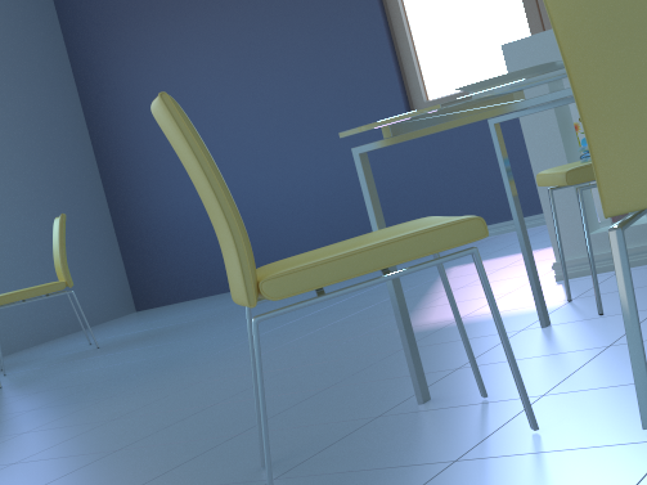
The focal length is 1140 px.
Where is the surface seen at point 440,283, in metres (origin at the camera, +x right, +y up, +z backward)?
(0.47, -0.17, -4.60)

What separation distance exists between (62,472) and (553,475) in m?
1.47

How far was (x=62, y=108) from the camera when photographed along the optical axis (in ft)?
25.6

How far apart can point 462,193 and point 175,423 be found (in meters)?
3.63

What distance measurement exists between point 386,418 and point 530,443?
0.54m

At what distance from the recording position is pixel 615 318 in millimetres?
2751

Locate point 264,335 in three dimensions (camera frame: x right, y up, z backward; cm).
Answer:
(-22, -36, -448)

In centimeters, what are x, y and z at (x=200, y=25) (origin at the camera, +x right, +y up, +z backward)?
(-77, 137, -722)

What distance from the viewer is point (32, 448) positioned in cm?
326

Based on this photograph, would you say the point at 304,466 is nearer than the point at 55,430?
Yes

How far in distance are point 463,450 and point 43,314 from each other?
5.81 meters

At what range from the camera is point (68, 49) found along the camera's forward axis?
26.0ft

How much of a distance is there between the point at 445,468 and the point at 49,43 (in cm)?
653

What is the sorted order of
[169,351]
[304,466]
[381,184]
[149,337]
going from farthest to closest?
1. [381,184]
2. [149,337]
3. [169,351]
4. [304,466]

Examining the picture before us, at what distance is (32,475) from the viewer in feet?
9.32

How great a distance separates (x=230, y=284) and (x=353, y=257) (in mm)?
232

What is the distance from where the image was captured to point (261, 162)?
7.14 metres

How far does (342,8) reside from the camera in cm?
659

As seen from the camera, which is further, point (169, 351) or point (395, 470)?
point (169, 351)

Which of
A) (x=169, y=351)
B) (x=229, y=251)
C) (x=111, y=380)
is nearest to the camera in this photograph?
(x=229, y=251)

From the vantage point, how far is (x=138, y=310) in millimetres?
7992

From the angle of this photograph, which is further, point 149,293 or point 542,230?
point 149,293

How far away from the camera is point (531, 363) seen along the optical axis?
8.17 feet
